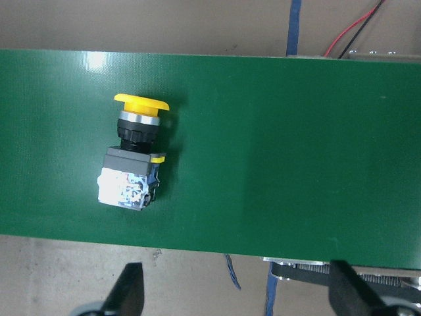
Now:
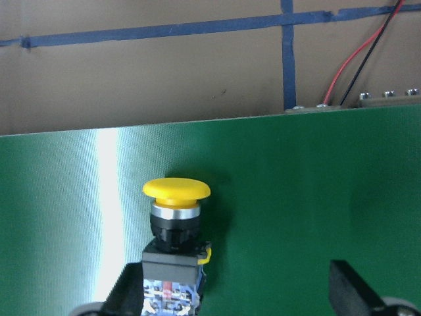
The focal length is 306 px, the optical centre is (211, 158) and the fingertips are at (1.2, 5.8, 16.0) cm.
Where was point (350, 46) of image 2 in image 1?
[348, 19]
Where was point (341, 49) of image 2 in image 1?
[340, 20]
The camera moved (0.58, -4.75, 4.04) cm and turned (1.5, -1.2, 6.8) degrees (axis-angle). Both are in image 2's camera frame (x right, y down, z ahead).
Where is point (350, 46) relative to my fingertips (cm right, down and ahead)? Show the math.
In image 1: (348, 19)
Lens distortion: small
Corrected for the turn = (348, 19) rotated by (-1.5, 1.2, -6.8) degrees = (337, 12)
Shift in y = 12 − 46 = -34 px
Pixels from centre = 12 − 158 = -146 px
Depth = (focal length × move down − pixels from centre × move ahead) ÷ shift = (306 × (-4.75) − (-146) × 4.04) ÷ (-34) = (-1453.5 − (-589.84)) ÷ (-34) = -863.66 ÷ (-34) = 25.4 cm
Right of the camera = (x − centre x) × depth ÷ focal length = (350 − 211) × 25.4 ÷ 306 = 11.5 cm
Down from the camera = (y − centre y) × depth ÷ focal length = (46 − 158) × 25.4 ÷ 306 = -9.3 cm
Offset = (right, down, depth) − fingertips = (11.5, -9.3, 25.4) − (1.2, 5.8, 16.0) = (10.3, -15.1, 9.4) cm
Is that point where the fingertips would close? no
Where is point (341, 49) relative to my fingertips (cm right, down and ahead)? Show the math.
In image 1: (340, 20)
Lens distortion: small
Corrected for the turn = (340, 20) rotated by (-1.5, 1.2, -6.8) degrees = (329, 14)
Shift in y = 14 − 49 = -35 px
Pixels from centre = 14 − 158 = -144 px
Depth = (focal length × move down − pixels from centre × move ahead) ÷ shift = (306 × (-4.75) − (-144) × 4.04) ÷ (-35) = (-1453.5 − (-581.76)) ÷ (-35) = -871.74 ÷ (-35) = 24.9 cm
Right of the camera = (x − centre x) × depth ÷ focal length = (341 − 211) × 24.9 ÷ 306 = 10.6 cm
Down from the camera = (y − centre y) × depth ÷ focal length = (49 − 158) × 24.9 ÷ 306 = -8.9 cm
Offset = (right, down, depth) − fingertips = (10.6, -8.9, 24.9) − (1.2, 5.8, 16.0) = (9.4, -14.7, 8.9) cm
Is that point where the fingertips would close? no
